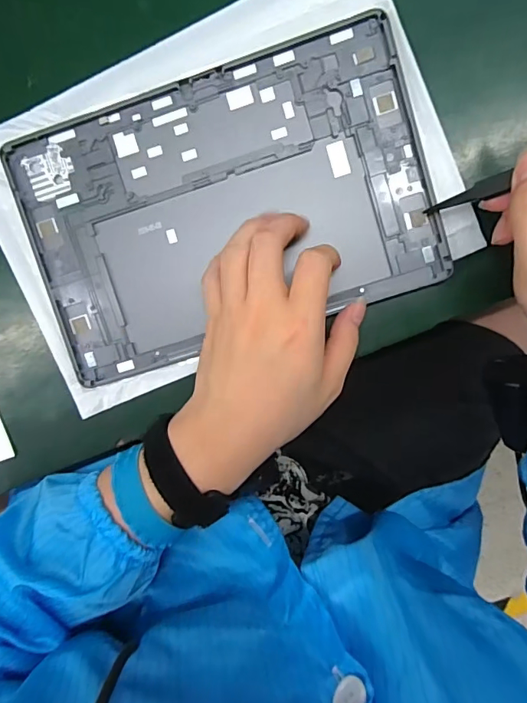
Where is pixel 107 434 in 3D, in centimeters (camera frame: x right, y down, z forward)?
(-11.2, 5.9, 32.0)

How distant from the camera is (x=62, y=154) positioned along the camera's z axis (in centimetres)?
29.2

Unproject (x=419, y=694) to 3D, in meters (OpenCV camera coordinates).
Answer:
(0.063, 0.140, 0.187)

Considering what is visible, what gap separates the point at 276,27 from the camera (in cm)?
28.2

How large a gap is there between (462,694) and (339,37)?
351 millimetres

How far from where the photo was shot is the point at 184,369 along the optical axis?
0.998 ft

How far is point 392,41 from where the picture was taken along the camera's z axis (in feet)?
0.91

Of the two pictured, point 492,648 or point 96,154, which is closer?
point 492,648

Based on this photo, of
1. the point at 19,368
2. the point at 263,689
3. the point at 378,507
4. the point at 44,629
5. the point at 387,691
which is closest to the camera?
the point at 387,691

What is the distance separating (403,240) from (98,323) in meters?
0.21

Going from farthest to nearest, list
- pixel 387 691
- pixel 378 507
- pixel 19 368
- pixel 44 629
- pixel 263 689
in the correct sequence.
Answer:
pixel 378 507 → pixel 19 368 → pixel 44 629 → pixel 263 689 → pixel 387 691

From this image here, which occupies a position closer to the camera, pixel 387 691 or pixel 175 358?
pixel 387 691

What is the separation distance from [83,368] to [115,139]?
0.497 feet

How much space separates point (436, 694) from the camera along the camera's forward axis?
185 millimetres

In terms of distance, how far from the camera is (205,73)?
282 mm

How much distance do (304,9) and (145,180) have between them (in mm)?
142

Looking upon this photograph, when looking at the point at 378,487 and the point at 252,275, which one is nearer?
the point at 252,275

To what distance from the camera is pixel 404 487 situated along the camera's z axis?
43.1 cm

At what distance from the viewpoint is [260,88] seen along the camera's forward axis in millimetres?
286

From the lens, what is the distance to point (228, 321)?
0.850 feet

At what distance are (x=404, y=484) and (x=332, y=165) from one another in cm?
29.5

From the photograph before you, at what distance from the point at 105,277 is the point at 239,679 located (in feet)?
0.81

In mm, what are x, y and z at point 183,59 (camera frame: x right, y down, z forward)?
(-51, -183, 283)
